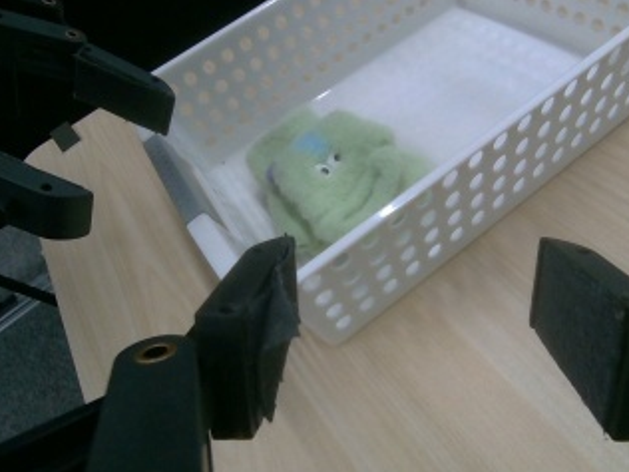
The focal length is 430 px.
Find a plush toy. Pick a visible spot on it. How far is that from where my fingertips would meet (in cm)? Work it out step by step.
Where the fingertips would meet: pixel (409, 262), depth ≈ 11.2 cm
Plush toy: pixel (331, 166), depth ≈ 24.9 cm
Ahead = object depth - fingertip depth = 24.9 - 11.2 = 13.7 cm
Right of the fingertips ≈ -3.4 cm
Down from the fingertips ≈ -4.7 cm
Straight-line distance = sqrt(ahead^2 + right^2 + down^2) = sqrt(13.7^2 + (-3.4)^2 + (-4.7)^2) = 14.9 cm
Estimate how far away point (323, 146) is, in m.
0.249
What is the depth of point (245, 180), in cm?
32.4
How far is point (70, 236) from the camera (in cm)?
14.2
